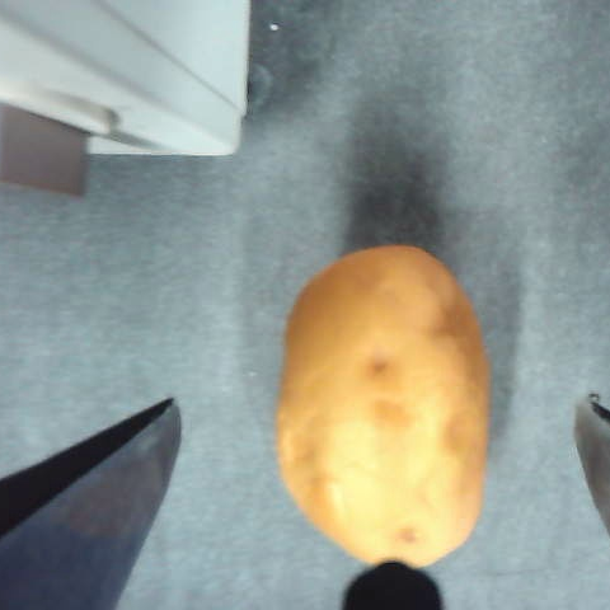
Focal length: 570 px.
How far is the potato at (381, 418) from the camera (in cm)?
15.7
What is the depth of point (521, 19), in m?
0.19
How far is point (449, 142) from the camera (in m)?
0.20
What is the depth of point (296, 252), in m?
0.21
